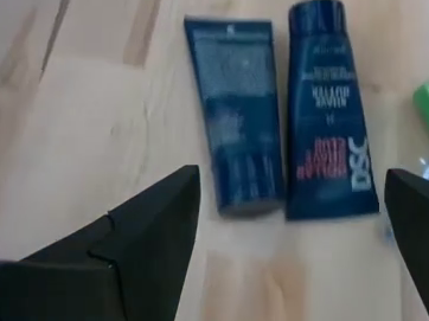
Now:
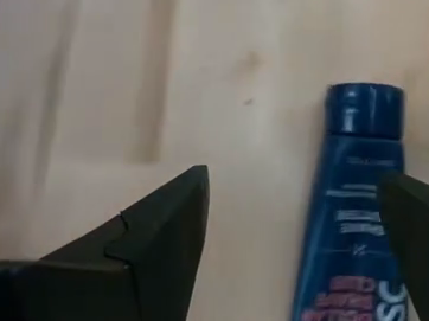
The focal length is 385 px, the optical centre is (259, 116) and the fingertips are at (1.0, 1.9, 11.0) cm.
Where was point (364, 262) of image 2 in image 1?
[335, 126]
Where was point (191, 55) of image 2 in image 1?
out of view
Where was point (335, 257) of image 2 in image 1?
[314, 123]
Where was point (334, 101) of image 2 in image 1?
[295, 16]
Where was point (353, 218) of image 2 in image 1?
[323, 92]
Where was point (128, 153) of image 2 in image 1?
[121, 58]
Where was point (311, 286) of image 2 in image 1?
[299, 147]
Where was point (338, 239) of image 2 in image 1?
[314, 110]
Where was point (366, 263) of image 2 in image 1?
[337, 126]
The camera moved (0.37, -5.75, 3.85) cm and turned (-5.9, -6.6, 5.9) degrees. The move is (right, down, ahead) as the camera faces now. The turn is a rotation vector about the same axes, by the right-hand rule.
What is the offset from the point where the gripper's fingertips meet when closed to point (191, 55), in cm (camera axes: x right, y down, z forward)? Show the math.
Match in image 1: out of view, so can't triangulate
Estimated depth: about 16.3 cm
Right of the camera = (x - centre x) * depth / focal length = (191 - 259) * 16.3 / 385 = -2.9 cm
Down from the camera = (y - centre y) * depth / focal length = (55 - 116) * 16.3 / 385 = -2.6 cm
From the fingertips = (right, down, depth) - fingertips = (-2.9, -2.6, 16.3) - (1.0, 1.9, 11.0) = (-3.9, -4.5, 5.3) cm
Between the fingers? no
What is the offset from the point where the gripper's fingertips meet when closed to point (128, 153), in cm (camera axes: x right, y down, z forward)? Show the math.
Match in image 1: (121, 58)
Lens distortion: small
Corrected for the turn = (121, 58) rotated by (5.9, 6.6, -5.9) degrees = (160, 32)
Shift in y = 32 - 153 = -121 px
Pixels from centre = 32 - 116 = -84 px
Depth = (focal length * move down - pixels from centre * move ahead) / shift = (385 * (-5.75) - (-84) * 3.85) / (-121) = (-2213.75 - (-323.4)) / (-121) = -1890.35 / (-121) = 15.6 cm
Right of the camera = (x - centre x) * depth / focal length = (128 - 259) * 15.6 / 385 = -5.3 cm
Down from the camera = (y - centre y) * depth / focal length = (153 - 116) * 15.6 / 385 = 1.5 cm
From the fingertips = (right, down, depth) - fingertips = (-5.3, 1.5, 15.6) - (1.0, 1.9, 11.0) = (-6.3, -0.4, 4.6) cm
Between the fingers? no
